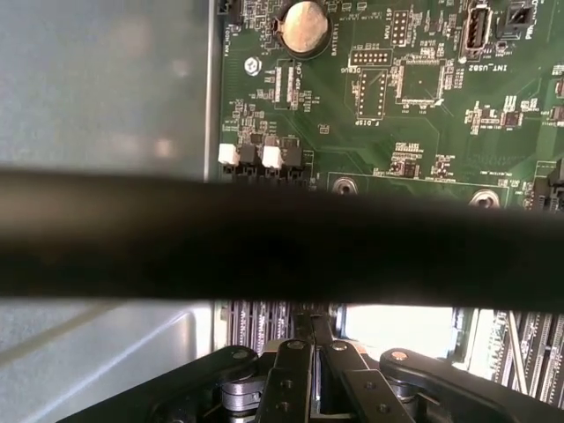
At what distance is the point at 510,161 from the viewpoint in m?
0.132

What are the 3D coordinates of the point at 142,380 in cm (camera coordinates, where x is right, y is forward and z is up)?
(-5.9, 14.6, -7.0)

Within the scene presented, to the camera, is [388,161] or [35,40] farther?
[388,161]

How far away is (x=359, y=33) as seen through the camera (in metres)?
0.142

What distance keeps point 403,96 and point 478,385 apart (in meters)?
0.107

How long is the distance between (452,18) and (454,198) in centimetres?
6.9

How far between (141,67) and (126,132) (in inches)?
0.94

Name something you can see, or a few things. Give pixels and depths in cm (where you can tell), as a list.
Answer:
- motherboard (423,98): 13.8 cm
- broad black blurred band (282,239)

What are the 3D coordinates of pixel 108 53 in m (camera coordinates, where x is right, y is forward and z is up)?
(-0.053, 0.106, 0.050)

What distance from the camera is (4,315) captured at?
8.6 centimetres

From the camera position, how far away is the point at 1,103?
79 millimetres

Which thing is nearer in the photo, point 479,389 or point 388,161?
point 479,389

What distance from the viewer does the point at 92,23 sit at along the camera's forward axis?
0.098 metres

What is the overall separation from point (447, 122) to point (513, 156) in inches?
1.08

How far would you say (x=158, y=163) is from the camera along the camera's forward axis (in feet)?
0.446

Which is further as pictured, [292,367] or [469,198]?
[469,198]

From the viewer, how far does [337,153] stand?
0.498 ft

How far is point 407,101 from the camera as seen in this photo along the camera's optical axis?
5.52 inches
